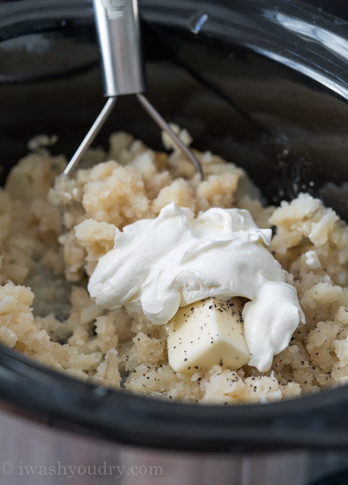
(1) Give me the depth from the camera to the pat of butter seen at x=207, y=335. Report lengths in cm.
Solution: ~44 cm
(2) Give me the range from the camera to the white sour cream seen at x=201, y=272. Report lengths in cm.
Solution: ~45 cm
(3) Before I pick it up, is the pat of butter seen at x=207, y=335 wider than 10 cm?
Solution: No
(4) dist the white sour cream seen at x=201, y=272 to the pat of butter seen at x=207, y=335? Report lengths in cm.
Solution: ~4 cm
